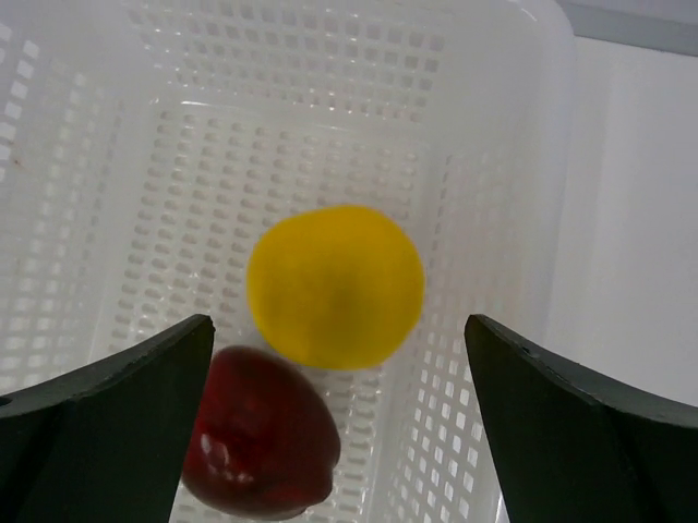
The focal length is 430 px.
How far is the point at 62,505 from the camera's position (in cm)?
7.1

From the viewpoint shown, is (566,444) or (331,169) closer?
(566,444)

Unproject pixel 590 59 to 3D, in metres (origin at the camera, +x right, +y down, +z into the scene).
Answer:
(0.157, -0.134, 0.274)

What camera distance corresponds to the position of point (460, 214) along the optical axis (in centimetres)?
22.9

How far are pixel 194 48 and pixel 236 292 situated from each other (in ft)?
0.458

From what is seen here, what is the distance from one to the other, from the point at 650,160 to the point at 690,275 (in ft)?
0.249

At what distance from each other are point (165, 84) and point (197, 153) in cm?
4.5

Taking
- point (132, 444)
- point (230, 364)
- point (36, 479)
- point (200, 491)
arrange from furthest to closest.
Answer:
point (230, 364) > point (200, 491) > point (132, 444) > point (36, 479)

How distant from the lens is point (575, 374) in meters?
0.093

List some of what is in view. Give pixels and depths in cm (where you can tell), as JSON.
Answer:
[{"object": "dark red apple", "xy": [263, 447], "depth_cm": 18.7}, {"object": "yellow pear", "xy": [335, 286]}]

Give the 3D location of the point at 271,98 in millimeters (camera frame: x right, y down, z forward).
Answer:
(-47, -101, 259)

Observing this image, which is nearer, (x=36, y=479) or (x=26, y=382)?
(x=36, y=479)

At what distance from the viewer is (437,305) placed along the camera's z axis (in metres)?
0.239

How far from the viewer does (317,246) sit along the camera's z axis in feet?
0.730

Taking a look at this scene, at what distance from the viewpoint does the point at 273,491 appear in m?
0.185

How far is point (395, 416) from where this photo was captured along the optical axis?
0.828 feet

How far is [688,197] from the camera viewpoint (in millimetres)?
267

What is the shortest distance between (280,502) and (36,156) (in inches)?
8.11
